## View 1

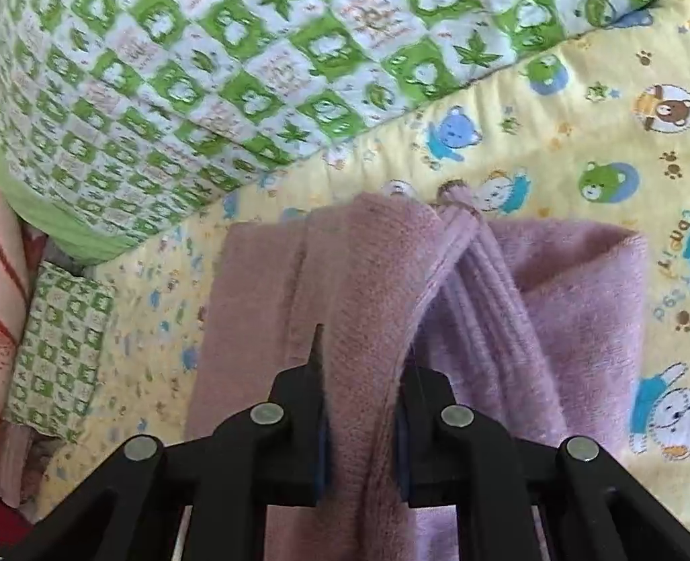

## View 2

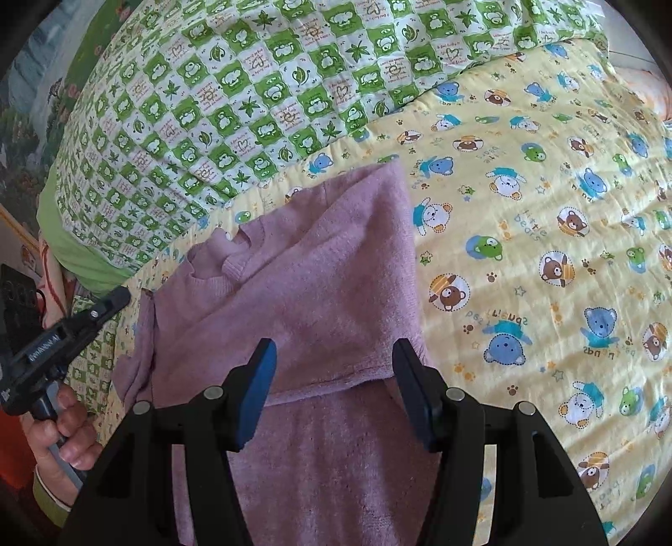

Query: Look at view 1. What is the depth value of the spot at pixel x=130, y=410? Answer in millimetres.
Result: ~471 mm.
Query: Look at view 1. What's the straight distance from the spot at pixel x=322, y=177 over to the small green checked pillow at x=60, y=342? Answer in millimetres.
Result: ~634 mm.
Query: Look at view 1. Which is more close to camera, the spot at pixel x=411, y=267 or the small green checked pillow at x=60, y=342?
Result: The spot at pixel x=411, y=267.
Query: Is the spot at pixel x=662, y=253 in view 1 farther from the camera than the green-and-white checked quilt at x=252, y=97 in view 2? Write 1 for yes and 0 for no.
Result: 0
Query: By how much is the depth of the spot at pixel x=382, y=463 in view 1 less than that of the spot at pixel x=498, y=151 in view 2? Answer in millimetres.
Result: 97 mm.
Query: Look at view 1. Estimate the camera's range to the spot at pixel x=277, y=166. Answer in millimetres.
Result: ~338 mm.
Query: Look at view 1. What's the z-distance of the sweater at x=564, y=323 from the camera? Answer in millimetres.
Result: ~114 mm.
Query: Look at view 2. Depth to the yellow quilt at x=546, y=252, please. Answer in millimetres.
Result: ~142 mm.
